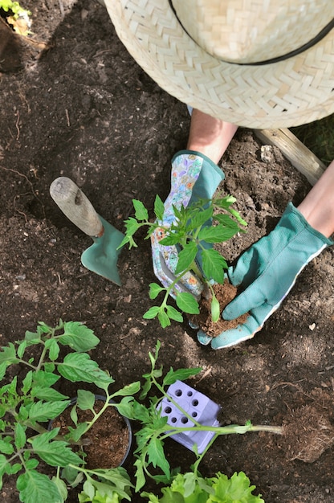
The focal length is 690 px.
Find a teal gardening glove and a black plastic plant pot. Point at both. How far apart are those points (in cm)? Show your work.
Teal gardening glove: pixel (183, 194), depth ≈ 118.6 cm
Black plastic plant pot: pixel (120, 415), depth ≈ 113.6 cm
Difference in the image plane ≈ 38.1 cm
Depth difference = 118.6 − 113.6 = 5.0 cm
Straight-line distance = √(difference in the image plane² + depth difference²) = √(38.1² + 5.0²) = 38.4 cm
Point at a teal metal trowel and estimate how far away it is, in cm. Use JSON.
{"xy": [91, 227], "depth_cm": 108.1}
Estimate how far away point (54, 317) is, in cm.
122.4
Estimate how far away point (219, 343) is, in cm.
116.9
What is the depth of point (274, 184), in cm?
122.9
